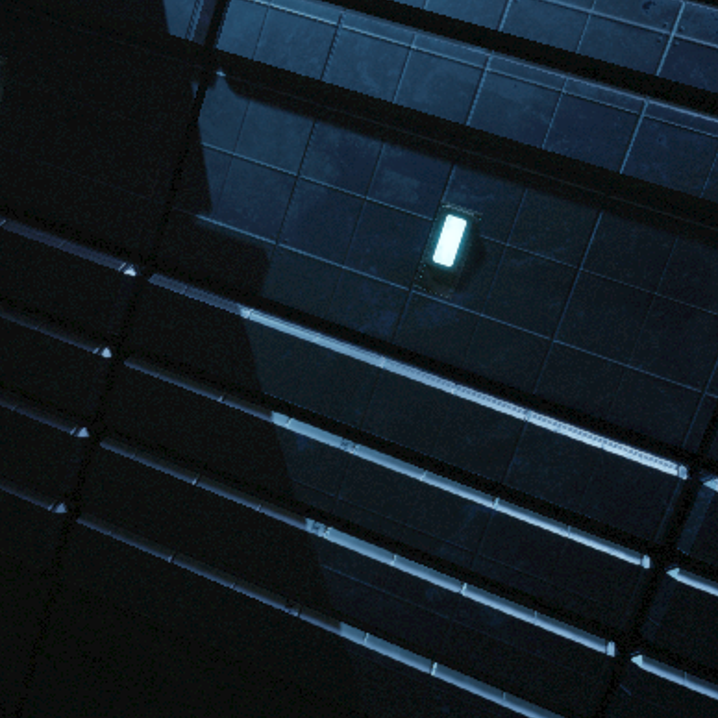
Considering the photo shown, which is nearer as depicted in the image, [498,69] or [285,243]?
[498,69]

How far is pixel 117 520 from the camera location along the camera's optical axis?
6989 millimetres

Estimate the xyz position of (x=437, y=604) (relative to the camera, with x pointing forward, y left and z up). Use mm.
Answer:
(6228, -809, -2462)

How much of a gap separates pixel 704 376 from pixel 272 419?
431 centimetres

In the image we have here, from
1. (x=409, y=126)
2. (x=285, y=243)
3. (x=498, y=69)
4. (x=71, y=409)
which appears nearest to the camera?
(x=498, y=69)

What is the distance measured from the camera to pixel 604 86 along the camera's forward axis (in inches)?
207

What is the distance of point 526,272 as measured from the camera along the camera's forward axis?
580 cm

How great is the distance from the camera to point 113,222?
21.5ft

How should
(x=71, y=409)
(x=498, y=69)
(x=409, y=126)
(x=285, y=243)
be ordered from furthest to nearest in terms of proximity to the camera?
1. (x=71, y=409)
2. (x=285, y=243)
3. (x=409, y=126)
4. (x=498, y=69)

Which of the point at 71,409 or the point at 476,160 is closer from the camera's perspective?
the point at 476,160

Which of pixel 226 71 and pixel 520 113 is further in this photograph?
pixel 226 71

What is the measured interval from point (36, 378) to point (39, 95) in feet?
10.3

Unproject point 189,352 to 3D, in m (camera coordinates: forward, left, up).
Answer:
(6.35, 1.78, 0.09)

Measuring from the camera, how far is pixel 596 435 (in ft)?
18.9

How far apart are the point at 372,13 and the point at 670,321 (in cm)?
425

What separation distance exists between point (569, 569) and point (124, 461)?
15.6ft

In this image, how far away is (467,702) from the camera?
6.32 metres

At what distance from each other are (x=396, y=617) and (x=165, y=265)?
4532mm

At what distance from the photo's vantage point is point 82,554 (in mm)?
6922

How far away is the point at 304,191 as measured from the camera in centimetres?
609

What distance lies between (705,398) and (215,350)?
492 centimetres

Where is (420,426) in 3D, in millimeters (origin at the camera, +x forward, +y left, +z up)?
(5998, -628, -655)

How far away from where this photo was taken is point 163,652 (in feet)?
23.5
